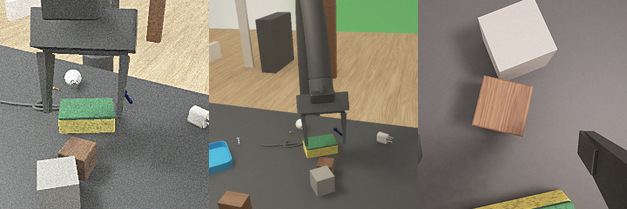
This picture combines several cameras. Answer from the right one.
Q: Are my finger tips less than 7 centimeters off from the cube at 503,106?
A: Yes.
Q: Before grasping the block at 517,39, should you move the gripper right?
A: Yes.
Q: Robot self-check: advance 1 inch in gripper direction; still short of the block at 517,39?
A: Yes.
